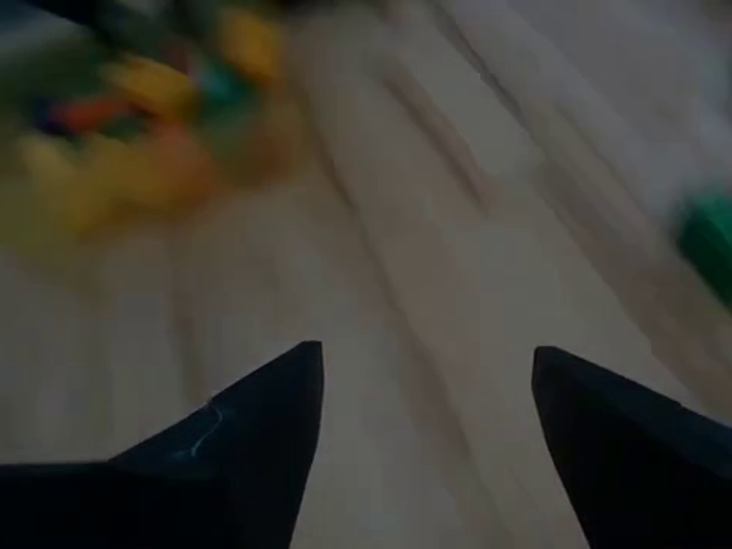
distance from camera to point [360, 154]? Measure in cm. Use a full sentence. -> Point [360, 154] has a depth from the camera of 37.2 cm.
Camera distance of point [256, 409]? Measure in cm. Use a full sentence. -> The camera's distance to point [256, 409] comes out to 7.4 cm.
What's the spatial distance between point [561, 360] and point [54, 58]? Measure in cm. Use a full sentence. -> Point [54, 58] lies at a distance from point [561, 360] of about 53.9 cm.
how far away is point [256, 409] from point [441, 287]
Measure in cm. Use a full sentence. -> Point [441, 287] and point [256, 409] sit about 23.1 cm from each other.
How much distance separates the camera from point [441, 287]? Measure in cm. Use a full sentence. -> The camera is separated from point [441, 287] by 29.6 cm.
Please report the distance between the lens and point [269, 322]. Measure in cm. Use a full sentence. -> As far as I can tell, point [269, 322] is 30.7 cm from the camera.
